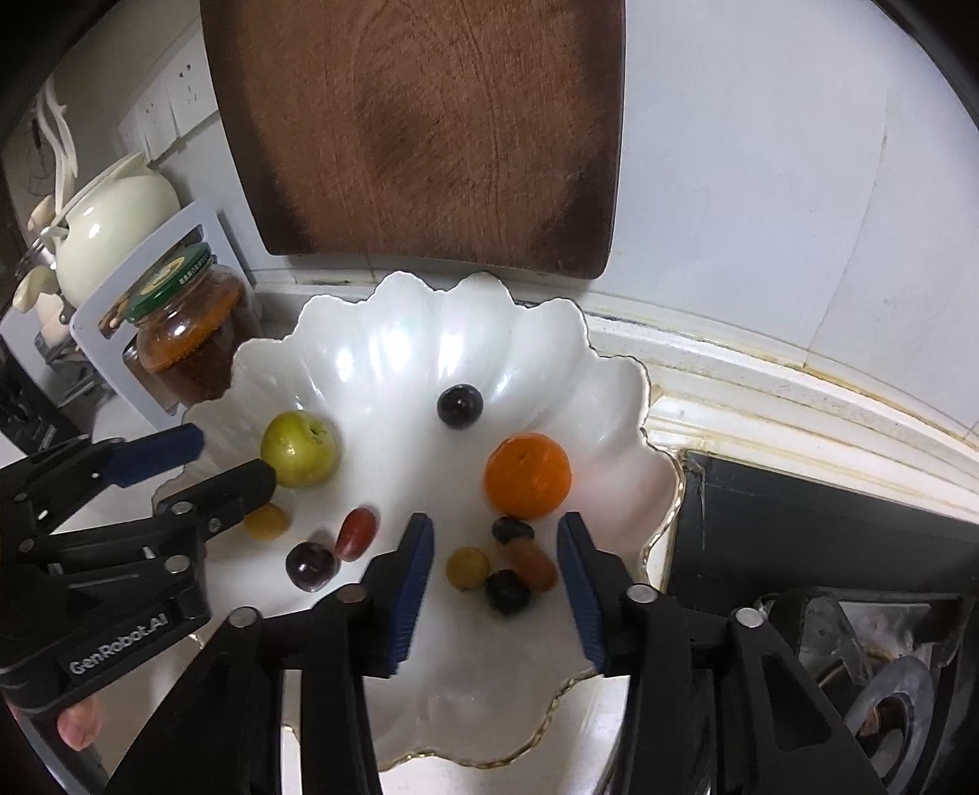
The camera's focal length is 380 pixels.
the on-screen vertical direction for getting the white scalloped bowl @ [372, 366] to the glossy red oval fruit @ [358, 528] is down
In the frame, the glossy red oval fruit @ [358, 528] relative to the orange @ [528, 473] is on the left.
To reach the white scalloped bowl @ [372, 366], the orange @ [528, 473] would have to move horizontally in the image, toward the left.
